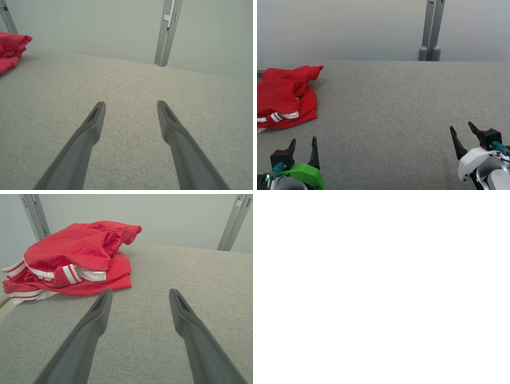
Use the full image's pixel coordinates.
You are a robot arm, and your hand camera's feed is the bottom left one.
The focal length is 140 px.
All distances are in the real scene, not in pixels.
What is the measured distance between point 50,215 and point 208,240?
87.4 cm

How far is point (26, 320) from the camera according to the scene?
26.2 cm

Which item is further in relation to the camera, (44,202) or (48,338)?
(44,202)

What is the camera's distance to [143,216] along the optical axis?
709 mm

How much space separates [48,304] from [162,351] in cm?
22.6

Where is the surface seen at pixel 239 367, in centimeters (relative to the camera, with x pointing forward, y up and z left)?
(18.4, -10.9, -15.7)

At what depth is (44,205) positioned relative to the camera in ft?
2.504

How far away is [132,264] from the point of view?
14.62 inches

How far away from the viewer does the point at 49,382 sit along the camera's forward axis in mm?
55

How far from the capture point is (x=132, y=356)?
205 mm

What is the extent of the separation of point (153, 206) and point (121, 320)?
2.099ft

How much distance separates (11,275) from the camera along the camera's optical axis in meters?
0.276

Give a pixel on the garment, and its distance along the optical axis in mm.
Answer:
(74, 261), 246 mm

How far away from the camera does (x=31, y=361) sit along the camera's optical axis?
208 mm

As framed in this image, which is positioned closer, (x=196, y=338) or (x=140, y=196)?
(x=196, y=338)

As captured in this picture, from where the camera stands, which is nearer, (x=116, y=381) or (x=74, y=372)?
(x=74, y=372)

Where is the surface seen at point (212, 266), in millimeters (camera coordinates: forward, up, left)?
(356, 58, -225)

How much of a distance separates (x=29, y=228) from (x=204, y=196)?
83.7cm
